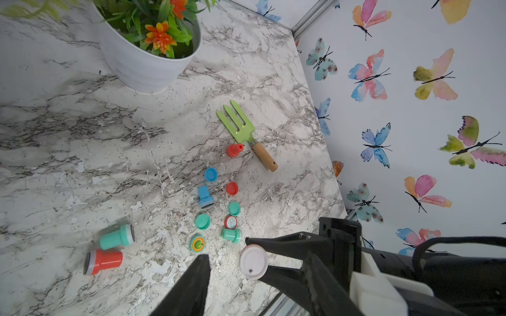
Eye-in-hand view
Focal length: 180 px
Q: Q: how far are the fingertips from the teal cap at (203, 221)? In centimetres, please. A rough figure will do. Leave out the unit.
A: 26
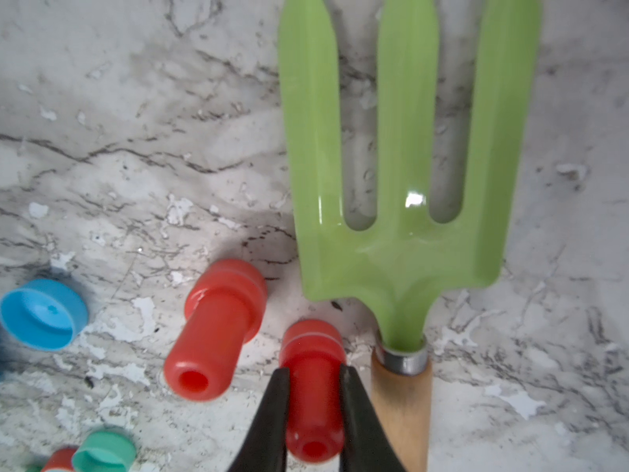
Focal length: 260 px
Q: Q: how far are the fingertips from the teal cap at (107, 453)? In centimetres, please. A rough figure will do. Leave out the unit.
A: 11
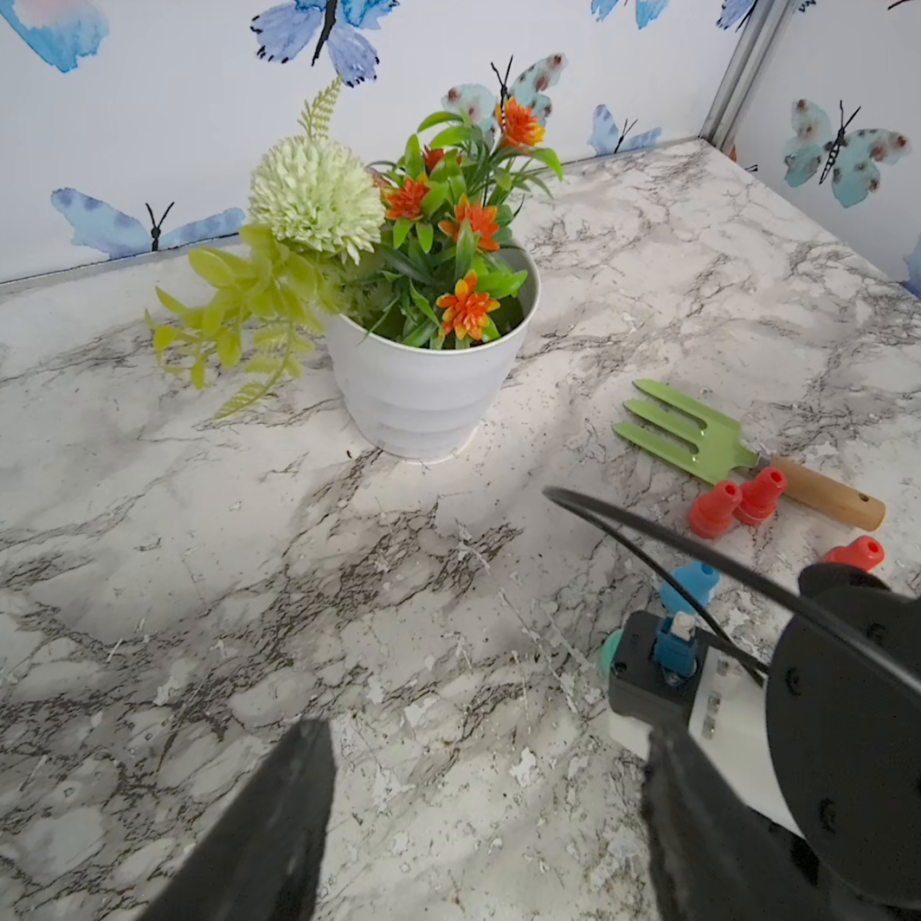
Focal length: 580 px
Q: Q: how far are the fingertips from the flower pot at (417, 396)? In centimetres, please. A rough figure will do. Leave out the unit.
A: 24
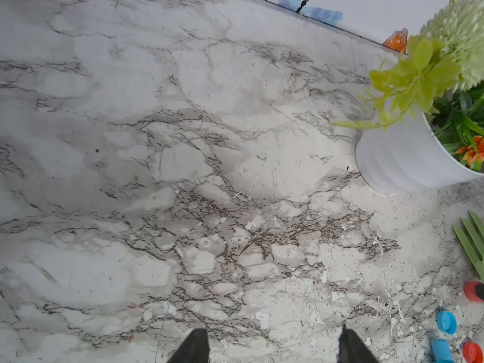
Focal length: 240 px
Q: Q: how far are the fingertips from the flower pot at (403, 159)? In centimetres, please. A rough figure will do. Leave out the unit.
A: 23
